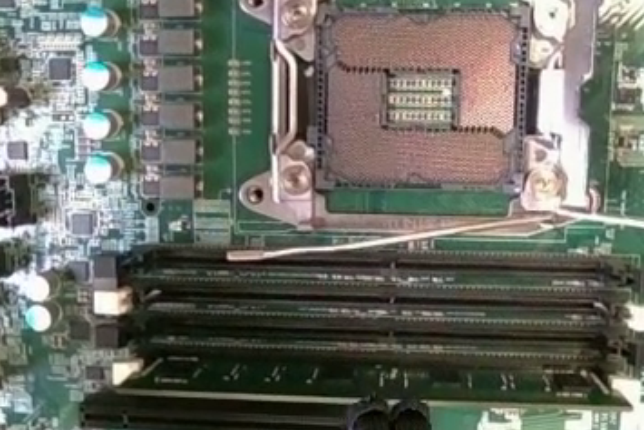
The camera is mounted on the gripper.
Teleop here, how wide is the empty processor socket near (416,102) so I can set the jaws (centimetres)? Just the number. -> 5.6
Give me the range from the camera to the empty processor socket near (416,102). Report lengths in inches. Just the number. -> 7.9
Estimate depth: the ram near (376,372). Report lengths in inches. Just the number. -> 8.2
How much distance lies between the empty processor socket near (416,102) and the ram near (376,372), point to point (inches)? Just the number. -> 3.1
